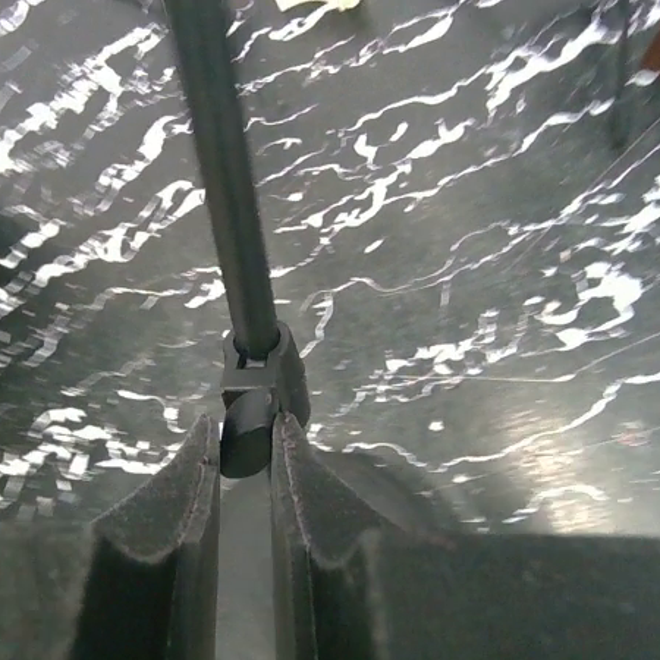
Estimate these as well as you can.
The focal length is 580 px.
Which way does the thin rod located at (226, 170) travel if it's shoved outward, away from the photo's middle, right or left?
Left
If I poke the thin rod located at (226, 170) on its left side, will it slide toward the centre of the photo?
Yes
